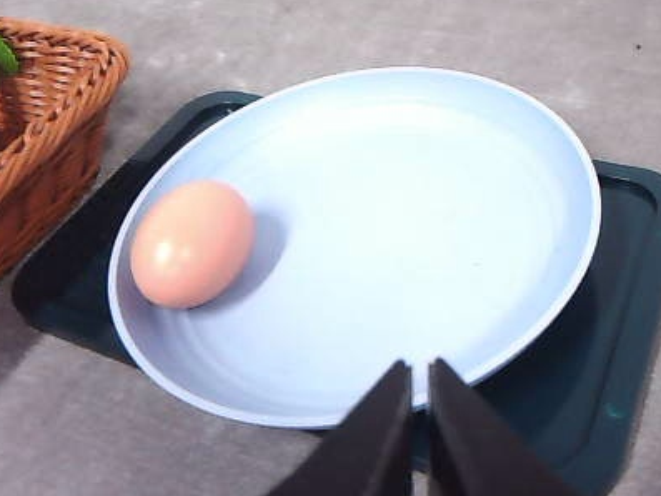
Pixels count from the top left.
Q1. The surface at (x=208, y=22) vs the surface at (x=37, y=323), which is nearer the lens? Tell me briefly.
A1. The surface at (x=37, y=323), it seems.

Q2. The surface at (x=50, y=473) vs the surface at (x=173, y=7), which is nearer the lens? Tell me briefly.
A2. The surface at (x=50, y=473), it seems.

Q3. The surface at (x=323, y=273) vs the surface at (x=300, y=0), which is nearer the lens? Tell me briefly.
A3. The surface at (x=323, y=273), it seems.

